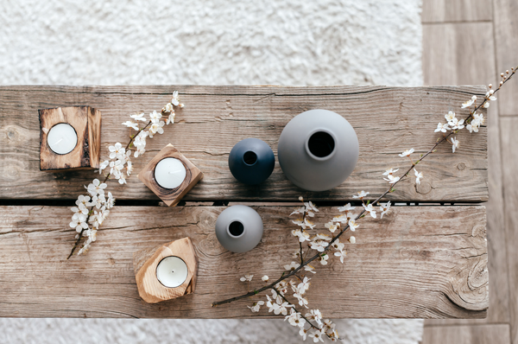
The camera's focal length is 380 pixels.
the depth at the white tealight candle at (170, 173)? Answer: It's 0.481 metres away.
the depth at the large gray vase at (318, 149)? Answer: It's 0.435 metres away.
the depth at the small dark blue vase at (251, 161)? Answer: It's 0.454 metres away.
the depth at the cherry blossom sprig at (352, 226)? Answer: It's 0.460 metres away.
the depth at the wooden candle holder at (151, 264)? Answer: It's 0.478 metres away.
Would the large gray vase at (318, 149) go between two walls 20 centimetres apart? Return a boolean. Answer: True
